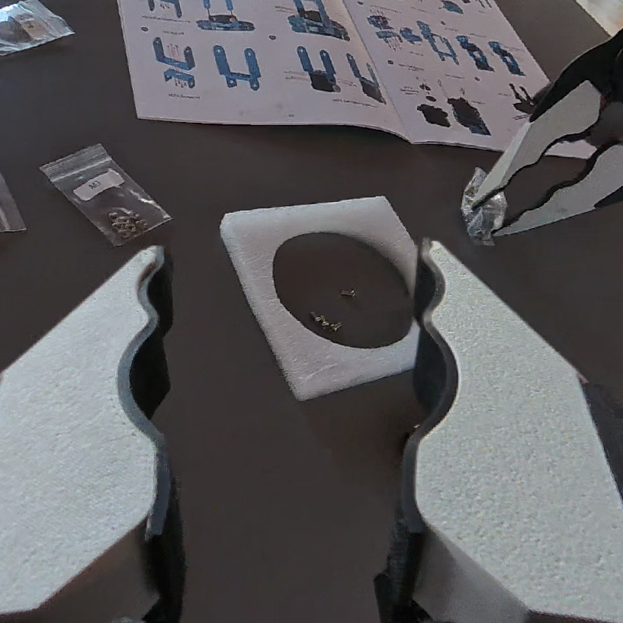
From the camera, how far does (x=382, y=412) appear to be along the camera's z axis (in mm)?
327

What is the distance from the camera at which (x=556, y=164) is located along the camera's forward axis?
51.3 cm

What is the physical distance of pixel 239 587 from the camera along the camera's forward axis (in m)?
0.254

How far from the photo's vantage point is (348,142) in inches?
17.53

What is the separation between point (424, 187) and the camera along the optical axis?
0.448 meters
